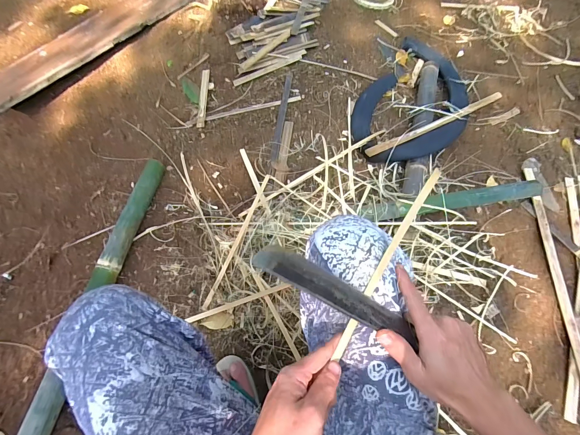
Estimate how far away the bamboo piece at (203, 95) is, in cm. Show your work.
Opposite edges: (206, 69), (200, 128)
Real span ~ 20.4 cm
Apparent span = sqrt((206 - 200)**2 + (128 - 69)**2) = 59 px
Focal length ~ 310 px
Depth = focal length * real span / apparent span = 310 * 20.4 / 59 = 107.2 cm
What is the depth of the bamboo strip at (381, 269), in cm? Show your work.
Opposite edges: (437, 167), (333, 360)
Real span ~ 26.0 cm
Apparent span = sqrt((437 - 333)**2 + (360 - 167)**2) = 219 px
Depth = focal length * real span / apparent span = 310 * 26.0 / 219 = 36.8 cm
